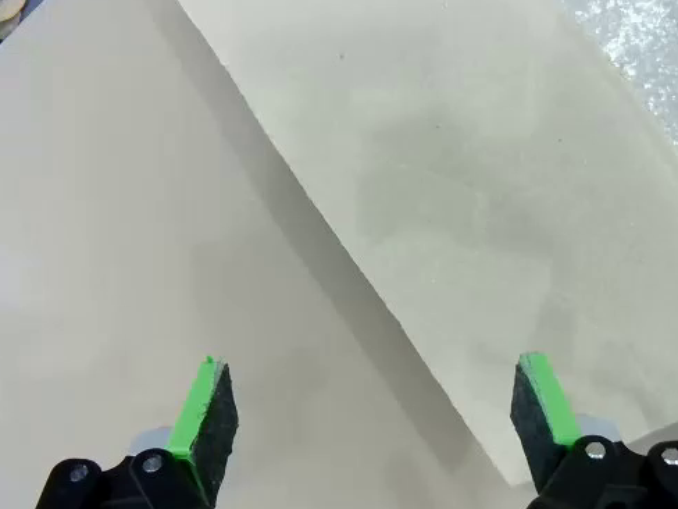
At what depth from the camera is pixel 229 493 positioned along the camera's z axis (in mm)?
249

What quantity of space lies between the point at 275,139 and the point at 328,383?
0.391 feet

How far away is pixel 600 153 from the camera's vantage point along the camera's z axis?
0.14m

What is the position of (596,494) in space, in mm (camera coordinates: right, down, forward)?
(51, 49, 84)

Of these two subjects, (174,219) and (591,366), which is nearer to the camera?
(591,366)

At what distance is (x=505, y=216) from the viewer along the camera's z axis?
0.547ft

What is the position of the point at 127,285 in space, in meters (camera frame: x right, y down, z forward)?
(-0.118, 0.018, 0.264)

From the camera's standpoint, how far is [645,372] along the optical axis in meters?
0.15

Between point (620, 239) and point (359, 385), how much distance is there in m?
0.14

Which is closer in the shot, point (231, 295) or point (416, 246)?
point (416, 246)

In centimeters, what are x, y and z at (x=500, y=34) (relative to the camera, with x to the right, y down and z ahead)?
(5.2, -7.1, 14.6)

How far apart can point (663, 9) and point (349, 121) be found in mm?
188

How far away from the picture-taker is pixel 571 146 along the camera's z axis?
0.14 metres

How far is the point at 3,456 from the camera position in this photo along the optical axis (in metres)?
0.28

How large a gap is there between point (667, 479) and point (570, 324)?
0.08 meters

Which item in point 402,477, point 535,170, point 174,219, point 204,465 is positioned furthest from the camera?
point 174,219

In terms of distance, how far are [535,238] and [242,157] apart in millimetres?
157

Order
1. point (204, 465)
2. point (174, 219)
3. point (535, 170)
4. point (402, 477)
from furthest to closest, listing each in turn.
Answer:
point (174, 219), point (402, 477), point (535, 170), point (204, 465)

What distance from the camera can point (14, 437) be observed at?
27.6 cm

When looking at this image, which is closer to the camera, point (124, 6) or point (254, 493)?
point (254, 493)

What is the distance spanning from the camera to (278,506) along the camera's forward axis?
24.4cm

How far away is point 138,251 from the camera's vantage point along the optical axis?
26.4cm

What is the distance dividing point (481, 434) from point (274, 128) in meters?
0.16
